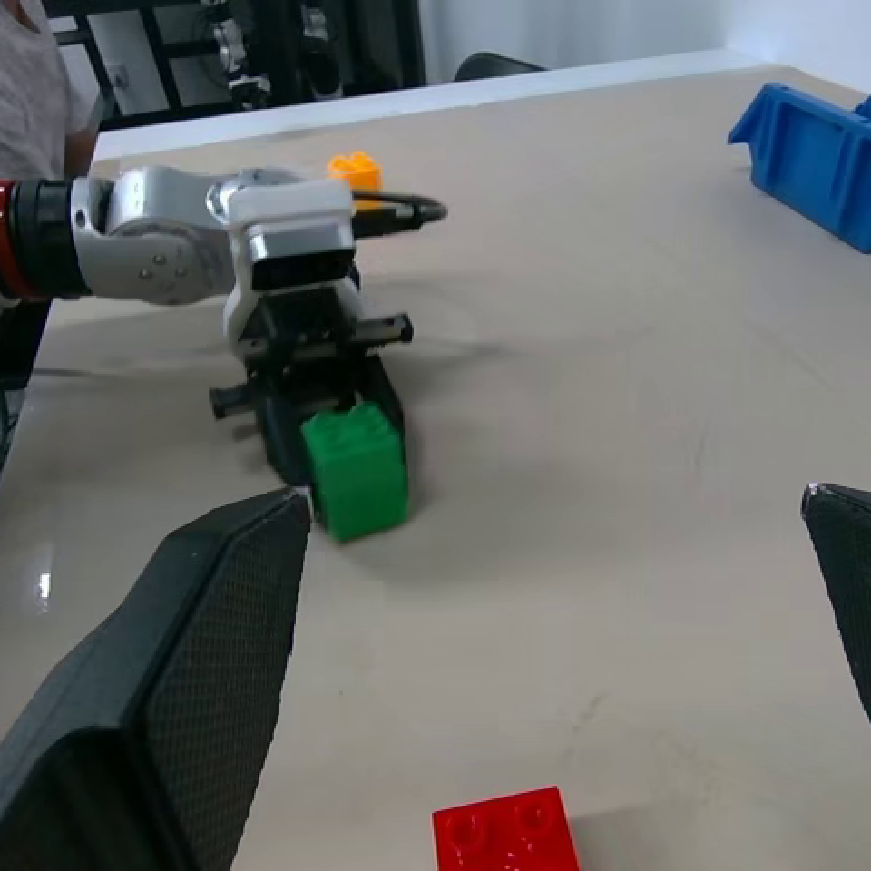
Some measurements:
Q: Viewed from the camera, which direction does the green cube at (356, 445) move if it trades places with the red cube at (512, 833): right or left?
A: right
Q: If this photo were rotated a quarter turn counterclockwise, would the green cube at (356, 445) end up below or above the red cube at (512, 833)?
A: below
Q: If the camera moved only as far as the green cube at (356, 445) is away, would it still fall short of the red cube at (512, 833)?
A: no
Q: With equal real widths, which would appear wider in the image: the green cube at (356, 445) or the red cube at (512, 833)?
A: the red cube
